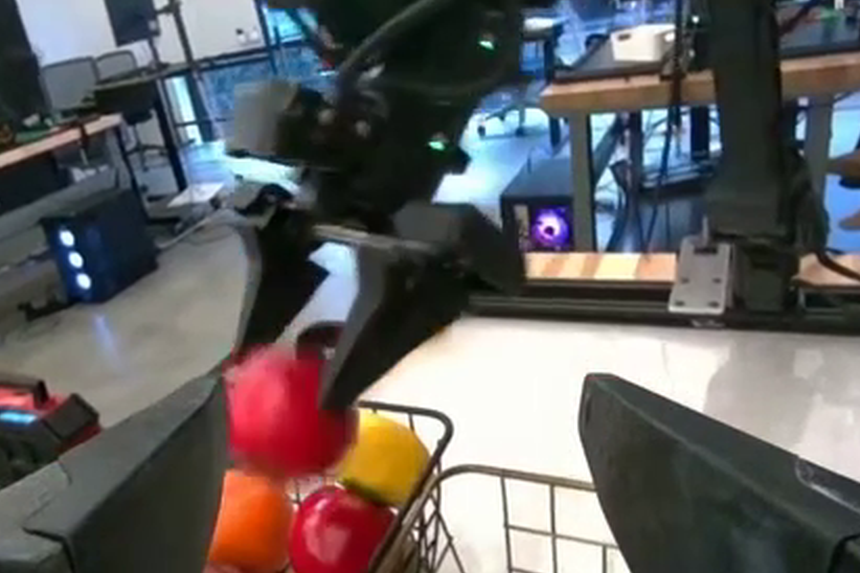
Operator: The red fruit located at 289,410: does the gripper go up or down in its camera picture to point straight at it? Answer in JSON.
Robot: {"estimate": "down"}
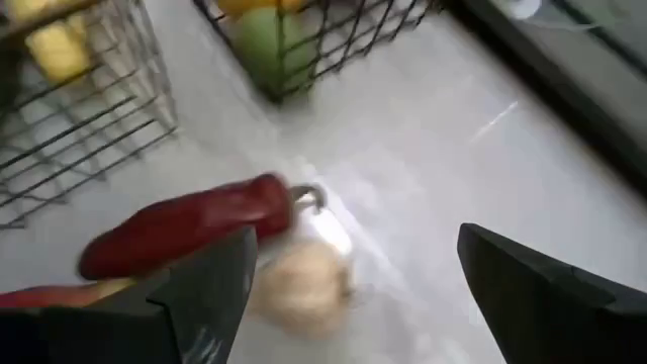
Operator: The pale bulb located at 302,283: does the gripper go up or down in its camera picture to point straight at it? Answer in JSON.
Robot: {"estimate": "down"}
